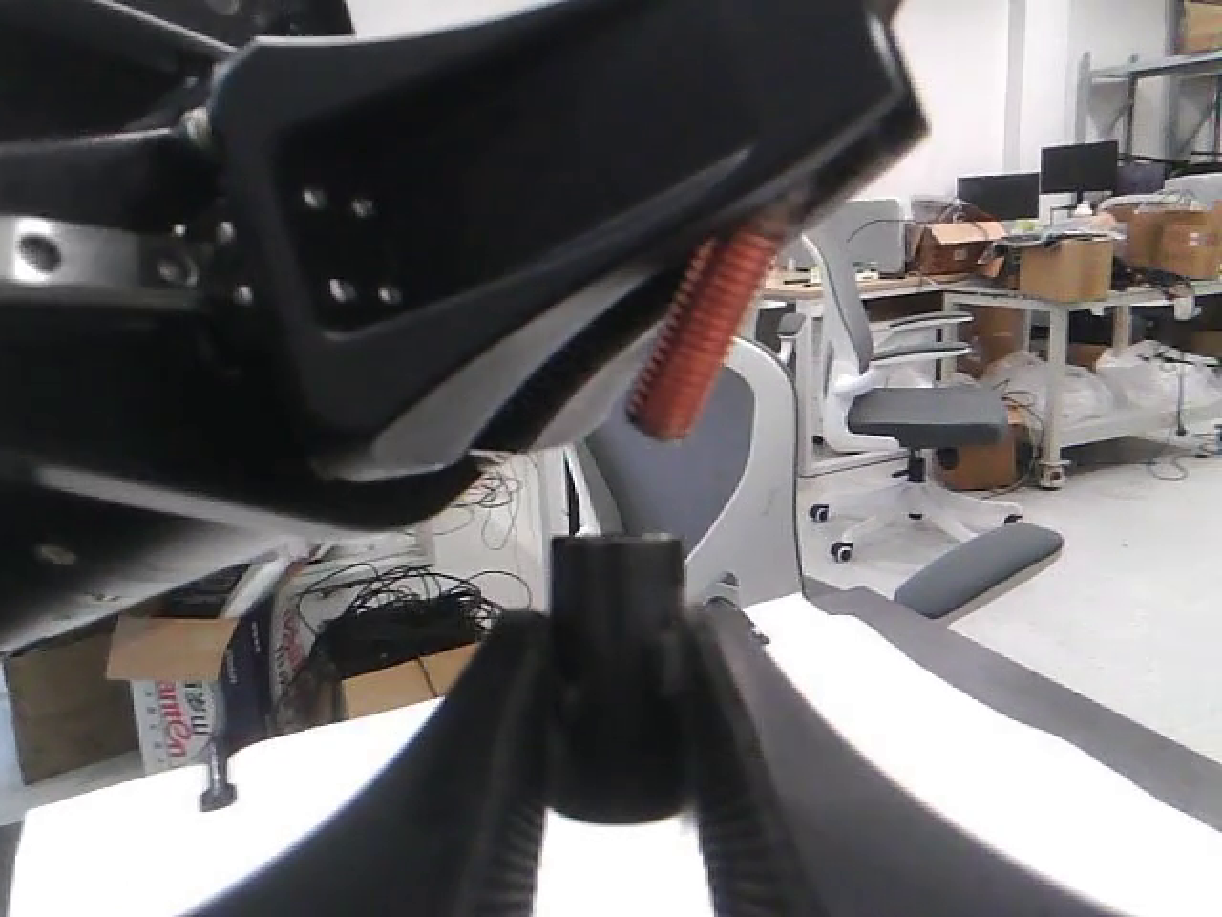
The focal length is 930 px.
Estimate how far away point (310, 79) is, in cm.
11.0
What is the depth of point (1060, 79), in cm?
584.5
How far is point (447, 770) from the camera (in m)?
0.080
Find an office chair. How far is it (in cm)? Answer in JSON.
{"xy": [898, 411], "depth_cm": 279.3}
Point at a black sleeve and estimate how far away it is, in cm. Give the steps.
Pixel: (615, 669)
Edge pixels: (618, 535), (618, 824)
Apparent size = 824 − 535 = 289 px
True size ≈ 3.2 cm
Depth = focal length × true size / apparent size = 930 × 3.2 / 289 = 10.3 cm
